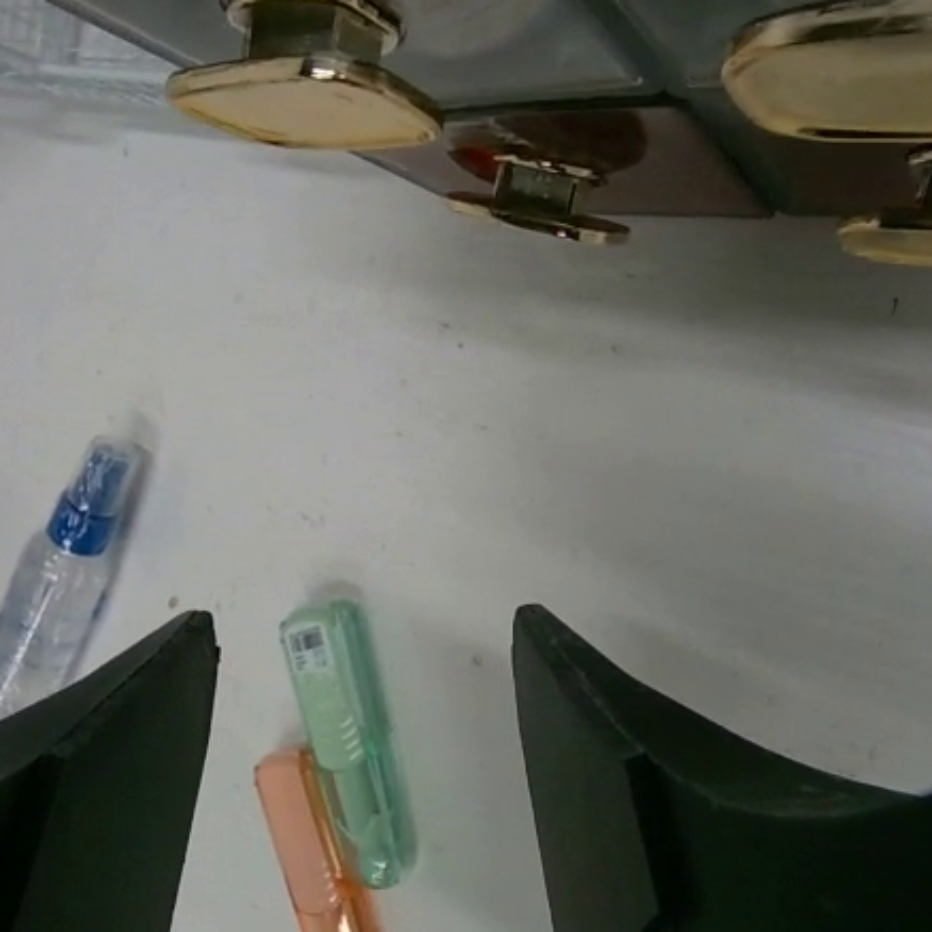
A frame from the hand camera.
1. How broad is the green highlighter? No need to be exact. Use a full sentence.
To fit around the green highlighter, the fingers should spread 1 inch.
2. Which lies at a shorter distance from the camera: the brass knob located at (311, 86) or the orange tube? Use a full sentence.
In the comparison between the brass knob located at (311, 86) and the orange tube, the closer to the camera is the brass knob.
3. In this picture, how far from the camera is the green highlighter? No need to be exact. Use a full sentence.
The photo places the green highlighter at a depth of 10 inches.
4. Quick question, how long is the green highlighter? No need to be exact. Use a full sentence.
The estimated length of the green highlighter is 3 inches.
